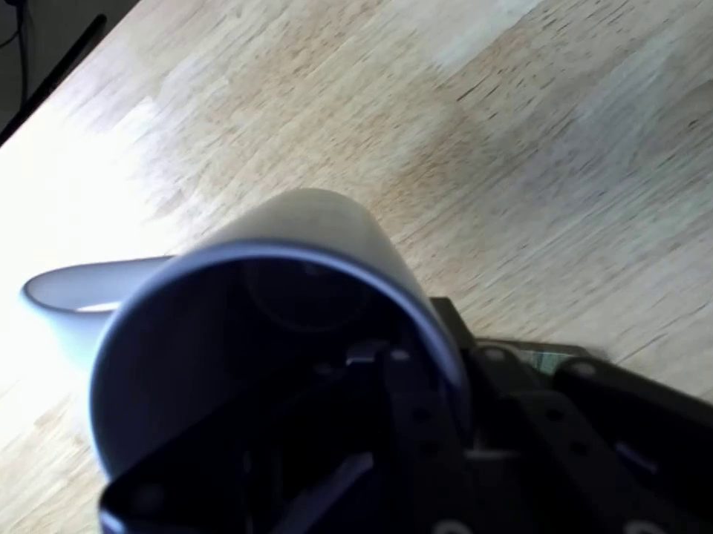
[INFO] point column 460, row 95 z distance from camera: 0.30 m.
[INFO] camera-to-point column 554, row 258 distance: 0.33 m.
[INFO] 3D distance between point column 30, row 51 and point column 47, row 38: 0.04 m.
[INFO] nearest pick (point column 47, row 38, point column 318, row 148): Point column 318, row 148.
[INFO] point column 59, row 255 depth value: 0.33 m.
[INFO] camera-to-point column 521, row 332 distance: 0.35 m.
